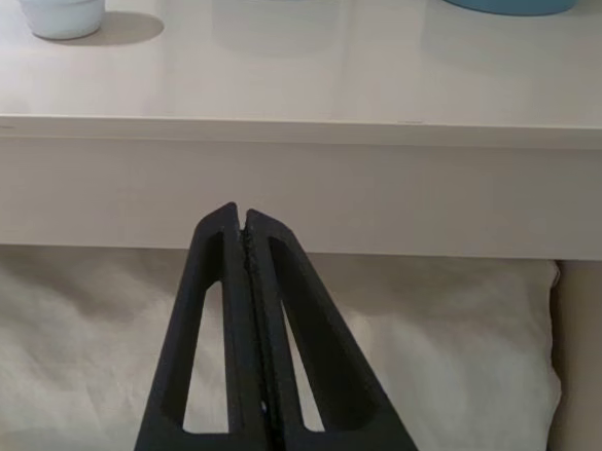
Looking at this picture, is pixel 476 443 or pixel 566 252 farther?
pixel 476 443

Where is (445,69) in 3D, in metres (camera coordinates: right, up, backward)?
(0.094, 0.105, -0.480)

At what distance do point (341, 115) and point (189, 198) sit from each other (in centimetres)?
10.8

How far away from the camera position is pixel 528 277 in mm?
757

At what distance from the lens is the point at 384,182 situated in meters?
0.438

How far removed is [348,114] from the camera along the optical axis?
41.6 centimetres

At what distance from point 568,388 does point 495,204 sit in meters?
0.380

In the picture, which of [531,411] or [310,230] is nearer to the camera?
[310,230]

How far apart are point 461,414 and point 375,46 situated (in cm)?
40.2

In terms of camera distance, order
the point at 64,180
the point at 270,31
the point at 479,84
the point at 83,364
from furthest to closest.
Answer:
1. the point at 83,364
2. the point at 270,31
3. the point at 479,84
4. the point at 64,180

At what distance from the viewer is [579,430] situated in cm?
72.7

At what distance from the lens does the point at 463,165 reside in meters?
0.434

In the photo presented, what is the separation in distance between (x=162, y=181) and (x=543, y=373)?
1.618 feet

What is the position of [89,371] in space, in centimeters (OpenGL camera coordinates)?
(-22.1, -15.2, -67.4)

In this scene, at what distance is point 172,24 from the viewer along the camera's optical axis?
0.523m

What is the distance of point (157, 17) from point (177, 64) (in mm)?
96

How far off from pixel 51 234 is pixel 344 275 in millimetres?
349

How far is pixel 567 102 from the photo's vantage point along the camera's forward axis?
45.2 cm

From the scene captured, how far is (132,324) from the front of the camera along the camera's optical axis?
2.195ft

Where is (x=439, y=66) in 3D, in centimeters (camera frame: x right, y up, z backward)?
(9.2, 10.9, -48.6)

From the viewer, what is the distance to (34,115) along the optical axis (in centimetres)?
38.8

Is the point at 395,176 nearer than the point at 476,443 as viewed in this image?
Yes

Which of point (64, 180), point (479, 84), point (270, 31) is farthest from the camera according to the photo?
point (270, 31)
